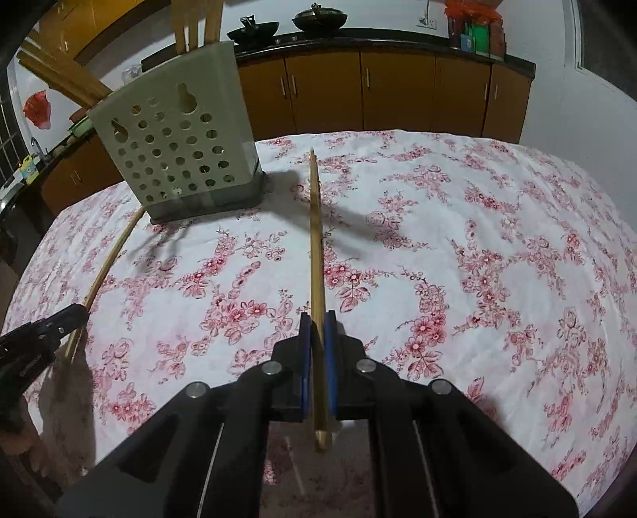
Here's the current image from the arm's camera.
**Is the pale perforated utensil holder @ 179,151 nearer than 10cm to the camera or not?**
No.

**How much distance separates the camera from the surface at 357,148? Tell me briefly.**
I'd estimate 26cm.

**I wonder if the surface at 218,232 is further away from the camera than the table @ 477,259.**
Yes.

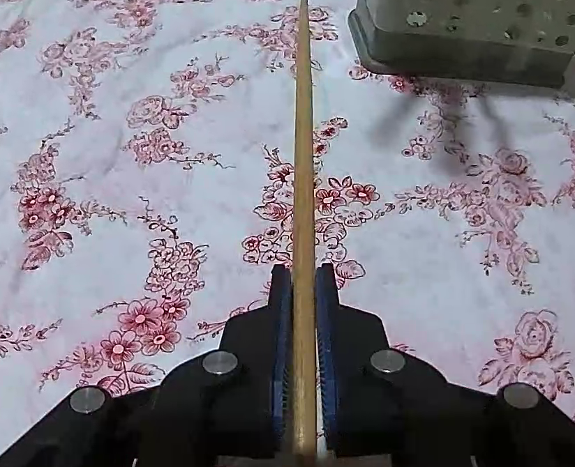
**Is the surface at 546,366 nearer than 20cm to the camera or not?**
Yes.

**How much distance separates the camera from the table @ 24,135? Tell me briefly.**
I'd estimate 16cm.

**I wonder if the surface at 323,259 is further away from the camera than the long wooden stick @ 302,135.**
No.

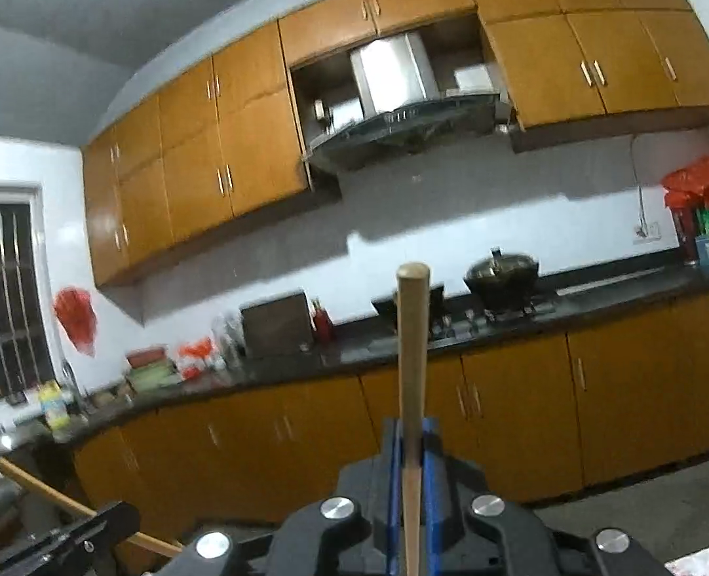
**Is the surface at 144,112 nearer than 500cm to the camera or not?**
Yes.

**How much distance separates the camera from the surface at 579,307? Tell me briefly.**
I'd estimate 128cm.

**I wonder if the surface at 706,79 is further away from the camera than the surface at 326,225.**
No.

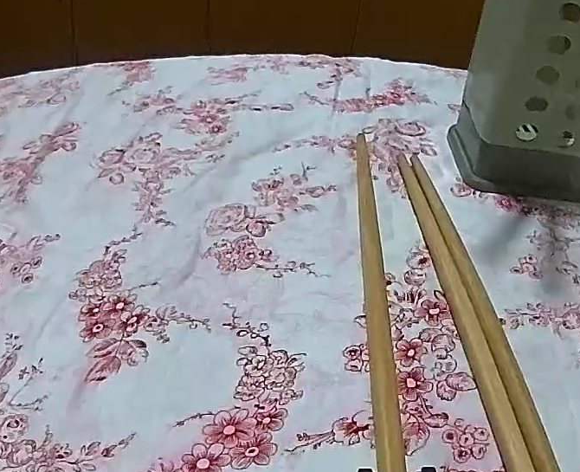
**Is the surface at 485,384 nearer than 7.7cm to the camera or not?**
No.

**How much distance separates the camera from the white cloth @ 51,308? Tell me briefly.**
I'd estimate 17cm.

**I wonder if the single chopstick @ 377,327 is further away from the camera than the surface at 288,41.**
No.

